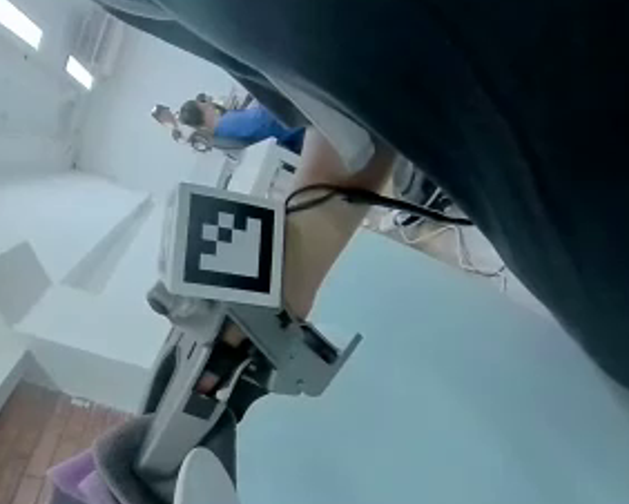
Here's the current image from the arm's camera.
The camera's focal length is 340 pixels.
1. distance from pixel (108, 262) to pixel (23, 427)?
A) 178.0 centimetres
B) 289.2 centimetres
A
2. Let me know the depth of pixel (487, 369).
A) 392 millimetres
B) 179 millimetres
A
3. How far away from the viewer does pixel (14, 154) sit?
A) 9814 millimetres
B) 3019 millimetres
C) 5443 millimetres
B
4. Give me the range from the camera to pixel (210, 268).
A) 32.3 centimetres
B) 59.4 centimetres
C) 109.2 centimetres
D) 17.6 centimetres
D
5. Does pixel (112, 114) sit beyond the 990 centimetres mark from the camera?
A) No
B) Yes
A
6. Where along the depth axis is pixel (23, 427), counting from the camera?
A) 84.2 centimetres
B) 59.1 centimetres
B
